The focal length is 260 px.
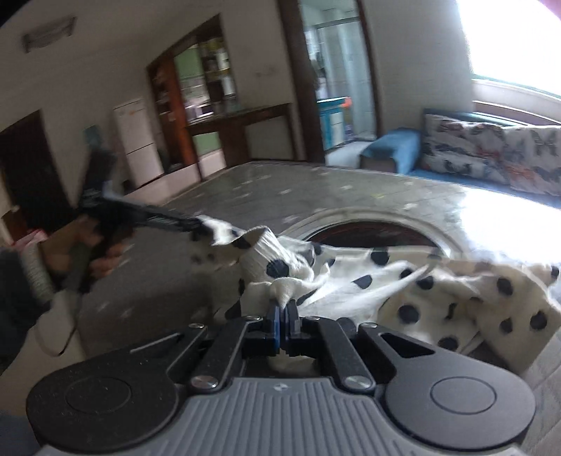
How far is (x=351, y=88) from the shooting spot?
11.889ft

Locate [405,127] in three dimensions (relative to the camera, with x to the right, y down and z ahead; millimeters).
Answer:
(900, -832, 1600)

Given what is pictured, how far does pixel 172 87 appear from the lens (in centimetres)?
341.1

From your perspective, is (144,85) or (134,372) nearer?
(134,372)

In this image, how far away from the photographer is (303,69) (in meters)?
2.11

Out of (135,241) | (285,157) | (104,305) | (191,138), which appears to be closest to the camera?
(104,305)

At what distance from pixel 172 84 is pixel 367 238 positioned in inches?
172.12

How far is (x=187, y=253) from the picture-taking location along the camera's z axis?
0.43m

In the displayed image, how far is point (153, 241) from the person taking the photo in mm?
493

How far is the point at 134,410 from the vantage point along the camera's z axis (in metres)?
0.04

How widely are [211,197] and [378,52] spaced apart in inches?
73.53

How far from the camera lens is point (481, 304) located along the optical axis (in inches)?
7.26

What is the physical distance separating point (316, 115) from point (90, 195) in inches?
101.14

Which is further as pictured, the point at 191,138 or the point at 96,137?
the point at 96,137

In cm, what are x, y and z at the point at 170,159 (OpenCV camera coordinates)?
(-185.3, -138.9, 390.6)

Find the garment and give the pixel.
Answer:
[421,291]

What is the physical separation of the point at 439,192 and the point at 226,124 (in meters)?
1.98

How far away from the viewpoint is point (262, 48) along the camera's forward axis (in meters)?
2.11
